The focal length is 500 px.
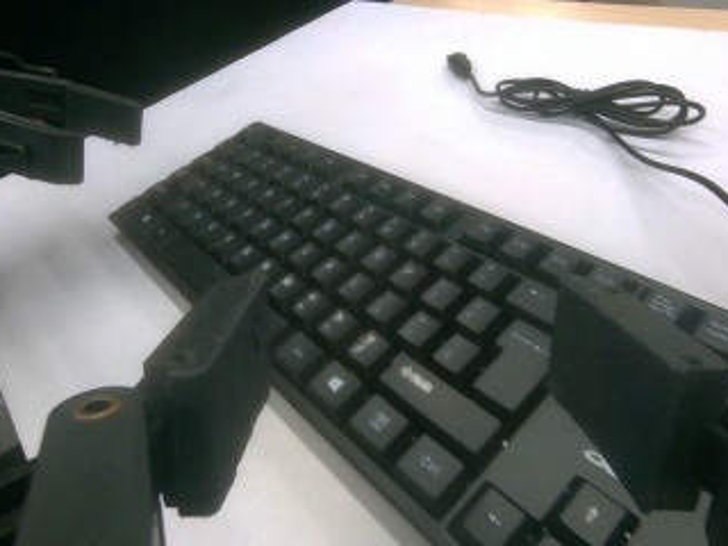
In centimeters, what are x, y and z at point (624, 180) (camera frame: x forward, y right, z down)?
(26.4, 14.0, -5.0)

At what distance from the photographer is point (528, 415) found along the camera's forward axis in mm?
165

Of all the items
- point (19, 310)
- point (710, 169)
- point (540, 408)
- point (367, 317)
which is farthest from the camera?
point (19, 310)

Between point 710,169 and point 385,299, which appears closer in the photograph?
point 385,299

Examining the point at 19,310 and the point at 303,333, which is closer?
the point at 303,333

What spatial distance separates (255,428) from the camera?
0.204 meters

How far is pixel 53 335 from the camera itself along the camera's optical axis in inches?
10.79

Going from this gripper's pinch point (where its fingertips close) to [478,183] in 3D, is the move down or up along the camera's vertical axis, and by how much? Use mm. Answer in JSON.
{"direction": "up", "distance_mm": 59}

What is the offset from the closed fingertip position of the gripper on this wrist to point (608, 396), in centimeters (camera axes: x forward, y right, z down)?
(-4.2, 2.6, 1.1)

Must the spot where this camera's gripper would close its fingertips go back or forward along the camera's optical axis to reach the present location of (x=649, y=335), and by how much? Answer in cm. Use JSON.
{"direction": "back", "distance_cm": 4.8}

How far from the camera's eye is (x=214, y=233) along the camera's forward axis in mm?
274

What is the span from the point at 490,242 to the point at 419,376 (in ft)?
0.241

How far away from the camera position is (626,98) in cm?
29.7

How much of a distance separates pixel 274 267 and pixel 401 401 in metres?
0.100

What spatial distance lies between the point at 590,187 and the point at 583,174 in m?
0.013

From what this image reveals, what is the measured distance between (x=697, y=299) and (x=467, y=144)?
182 mm

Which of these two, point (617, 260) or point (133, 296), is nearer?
point (617, 260)

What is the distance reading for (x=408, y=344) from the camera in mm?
193

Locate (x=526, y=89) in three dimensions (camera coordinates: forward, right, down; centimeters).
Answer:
(33.2, 10.9, -12.3)

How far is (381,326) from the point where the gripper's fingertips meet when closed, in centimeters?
9.2

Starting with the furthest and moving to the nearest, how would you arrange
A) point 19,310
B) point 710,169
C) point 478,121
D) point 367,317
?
point 478,121 → point 19,310 → point 710,169 → point 367,317

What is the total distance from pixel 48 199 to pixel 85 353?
0.200m

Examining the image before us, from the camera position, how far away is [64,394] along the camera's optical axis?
24.1 centimetres

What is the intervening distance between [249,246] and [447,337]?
0.120m

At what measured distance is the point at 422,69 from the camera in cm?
42.2

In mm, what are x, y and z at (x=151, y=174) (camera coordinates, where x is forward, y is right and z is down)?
(390, -168, -78)

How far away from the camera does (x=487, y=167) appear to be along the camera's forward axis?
30.1 centimetres
